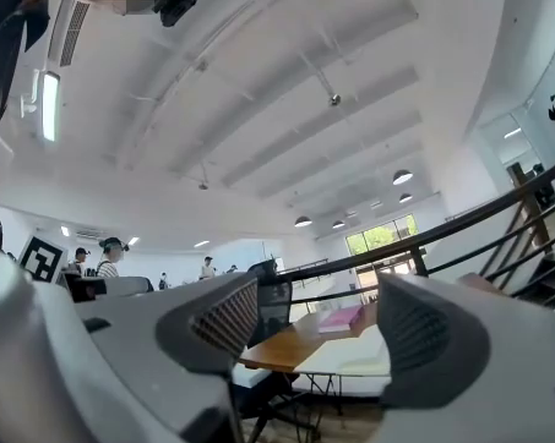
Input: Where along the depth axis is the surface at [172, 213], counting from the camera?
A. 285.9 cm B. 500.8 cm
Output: B. 500.8 cm
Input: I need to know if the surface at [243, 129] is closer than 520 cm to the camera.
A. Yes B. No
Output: A. Yes
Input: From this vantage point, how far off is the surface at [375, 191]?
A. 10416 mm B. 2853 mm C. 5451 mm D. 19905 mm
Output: C. 5451 mm
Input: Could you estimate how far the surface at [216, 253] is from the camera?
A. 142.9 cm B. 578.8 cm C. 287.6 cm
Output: B. 578.8 cm
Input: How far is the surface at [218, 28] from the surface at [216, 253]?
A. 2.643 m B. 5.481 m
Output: B. 5.481 m
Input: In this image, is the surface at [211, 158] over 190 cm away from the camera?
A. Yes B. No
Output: A. Yes
